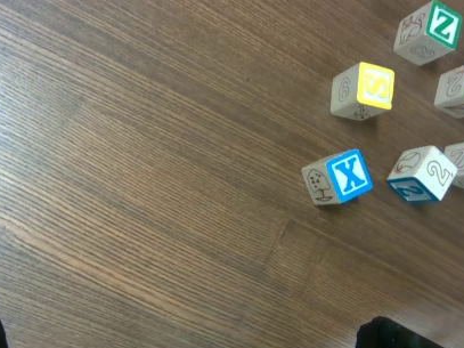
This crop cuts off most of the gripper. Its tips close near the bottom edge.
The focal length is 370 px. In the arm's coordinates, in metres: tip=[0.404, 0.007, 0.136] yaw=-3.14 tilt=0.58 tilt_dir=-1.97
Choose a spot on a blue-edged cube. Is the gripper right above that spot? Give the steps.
Blue-edged cube: pixel (336, 176)
Spot straight below the gripper: (128, 274)
Error right in the image ≈ 0.133 m
Error up in the image ≈ 0.066 m
Image right, in the arm's axes = (cos(yaw), sin(yaw)) = (cos(-3.14), sin(-3.14)) = (-1.000, -0.002)
Image up, in the arm's axes = (-sin(yaw), cos(yaw)) = (0.002, -1.000)
Move = error right · image right + error up · image up = 0.133 · (-1.000, -0.002) + 0.066 · (0.002, -1.000) = (-0.133, -0.066) m
Goal = tip + move = (0.404, 0.007) + (-0.133, -0.066) = (0.271, -0.059) m
Distance to move = √((-0.133)² + (-0.066)²) = 0.148 m
Lined up (within 0.02 m)? 0.148 ≥ 0.02, so no
